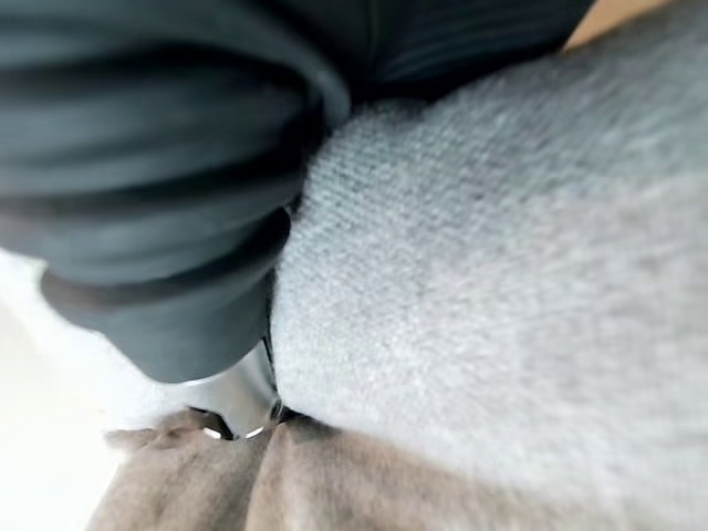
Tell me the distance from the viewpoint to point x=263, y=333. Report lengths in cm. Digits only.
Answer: 7.2
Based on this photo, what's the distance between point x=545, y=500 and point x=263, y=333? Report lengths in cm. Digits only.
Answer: 5.7
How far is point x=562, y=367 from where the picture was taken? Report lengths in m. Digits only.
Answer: 0.039
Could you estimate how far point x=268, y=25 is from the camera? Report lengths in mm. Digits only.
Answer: 34
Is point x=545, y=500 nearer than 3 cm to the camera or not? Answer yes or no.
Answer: No.
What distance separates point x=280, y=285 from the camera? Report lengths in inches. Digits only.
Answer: 2.6
